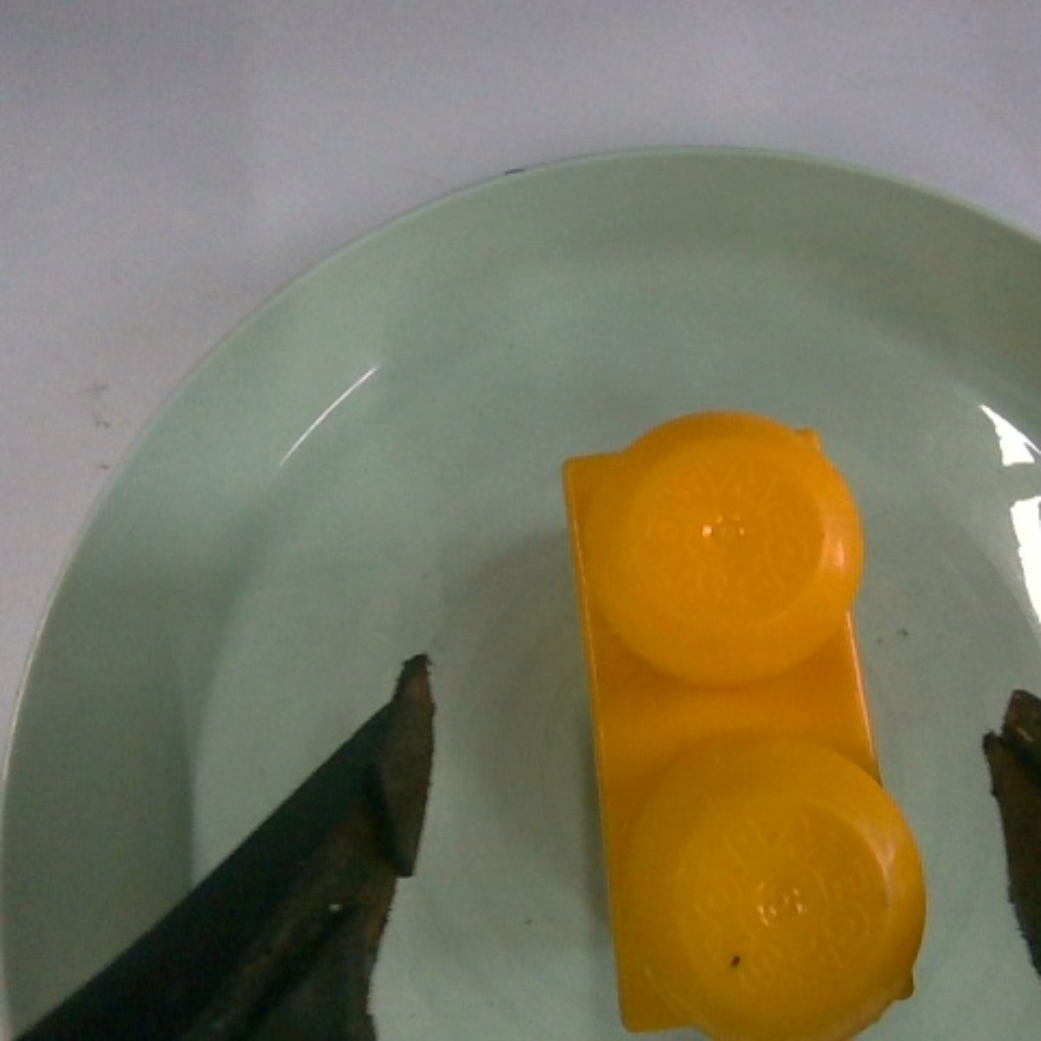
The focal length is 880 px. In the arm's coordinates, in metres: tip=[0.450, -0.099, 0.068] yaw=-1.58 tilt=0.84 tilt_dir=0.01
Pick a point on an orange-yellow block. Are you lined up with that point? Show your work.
Orange-yellow block: at (736, 729)
Where the gripper would land if lowered vertically: (705, 739)
Gap right in the picture ≈ 0.003 m
Gap up in the picture ≈ 0.000 m
Picture right, in the arm's axes = (cos(yaw), sin(yaw)) = (cos(-1.58), sin(-1.58)) = (-0.009, -1.000)
Picture up, in the arm's axes = (-sin(yaw), cos(yaw)) = (1.000, -0.009)
Move = gap right × picture right + gap up × picture up = 0.003 × (-0.009, -1.000) + 0.000 × (1.000, -0.009) = (0.000, -0.003) m
New position = tip + move = (0.450, -0.099) + (0.000, -0.003) = (0.450, -0.102) m
Distance to move = √(0.000² + (-0.003)²) = 0.003 m
Lined up (within 0.02 m)? 0.003 < 0.02, so yes
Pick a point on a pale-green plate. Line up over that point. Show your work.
Pale-green plate: at (243, 545)
Where the gripper would land if lowered vertically: (705, 739)
Gap right in the picture ≈ -0.066 m
Gap up in the picture ≈ 0.032 m
Picture right, in the arm's axes = (cos(yaw), sin(yaw)) = (cos(-1.58), sin(-1.58)) = (-0.009, -1.000)
Picture up, in the arm's axes = (-sin(yaw), cos(yaw)) = (1.000, -0.009)
Move = gap right × picture right + gap up × picture up = -0.066 × (-0.009, -1.000) + 0.032 × (1.000, -0.009) = (0.033, 0.066) m
New position = tip + move = (0.450, -0.099) + (0.033, 0.066) = (0.483, -0.033) m
Distance to move = √(0.033² + 0.066²) = 0.074 m
Already lined up (within 0.02 m)? 0.074 ≥ 0.02, so no
